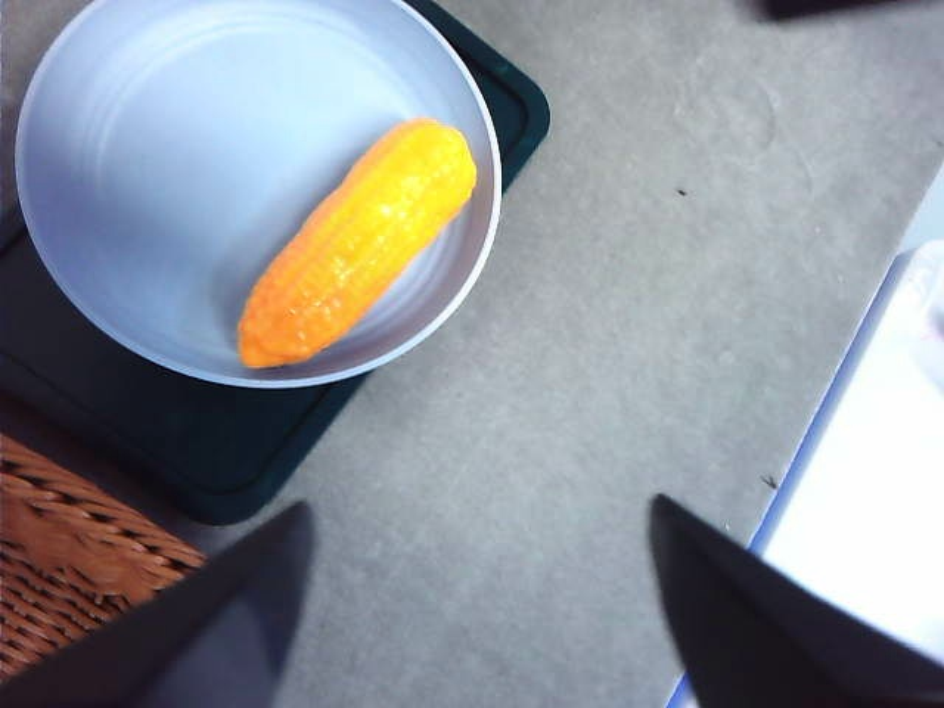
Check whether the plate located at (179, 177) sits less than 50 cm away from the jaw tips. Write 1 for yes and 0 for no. 1
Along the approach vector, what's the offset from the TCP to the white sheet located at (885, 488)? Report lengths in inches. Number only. 8.3
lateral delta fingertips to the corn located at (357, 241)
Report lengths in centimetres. left: 5.2
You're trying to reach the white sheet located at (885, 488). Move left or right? right
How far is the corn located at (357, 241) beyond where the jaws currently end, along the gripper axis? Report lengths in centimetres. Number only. 16.5
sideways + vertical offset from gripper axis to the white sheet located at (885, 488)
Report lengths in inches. right: 8.6 / down: 4.9
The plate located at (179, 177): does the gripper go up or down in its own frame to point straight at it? up
